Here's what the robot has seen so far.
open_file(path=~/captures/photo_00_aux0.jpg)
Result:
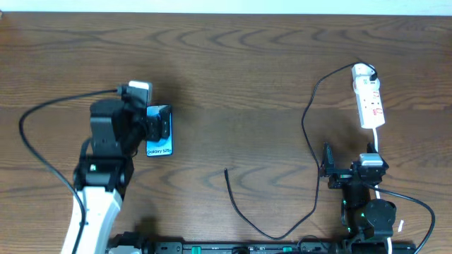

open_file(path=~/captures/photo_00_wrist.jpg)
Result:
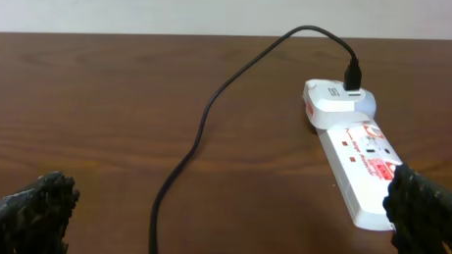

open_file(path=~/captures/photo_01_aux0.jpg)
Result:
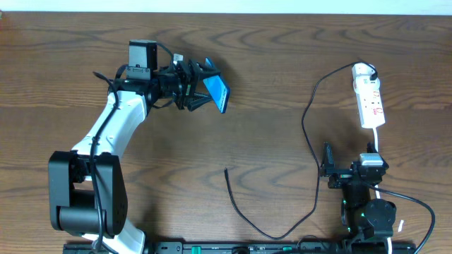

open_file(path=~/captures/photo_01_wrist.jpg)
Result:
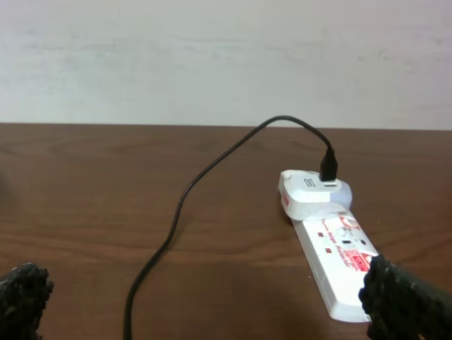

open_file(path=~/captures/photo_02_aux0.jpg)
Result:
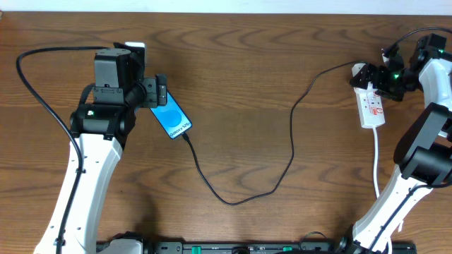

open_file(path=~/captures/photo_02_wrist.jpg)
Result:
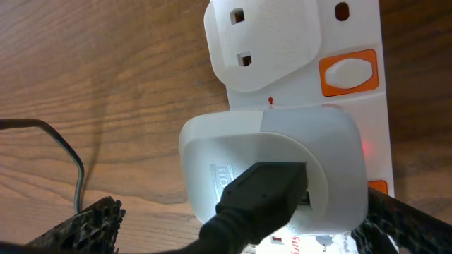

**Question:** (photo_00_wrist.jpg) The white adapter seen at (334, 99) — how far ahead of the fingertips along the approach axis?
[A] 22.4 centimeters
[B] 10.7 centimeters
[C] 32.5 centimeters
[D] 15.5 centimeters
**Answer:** A

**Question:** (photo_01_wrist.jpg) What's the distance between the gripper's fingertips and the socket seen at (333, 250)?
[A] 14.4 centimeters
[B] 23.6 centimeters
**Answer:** B

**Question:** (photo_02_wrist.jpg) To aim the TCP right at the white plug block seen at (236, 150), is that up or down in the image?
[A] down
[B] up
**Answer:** B

